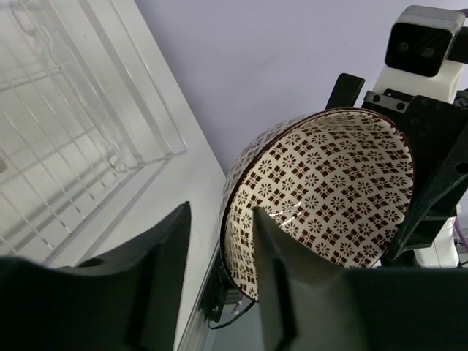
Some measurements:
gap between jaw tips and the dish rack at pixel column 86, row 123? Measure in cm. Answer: Roughly 36.7 centimetres
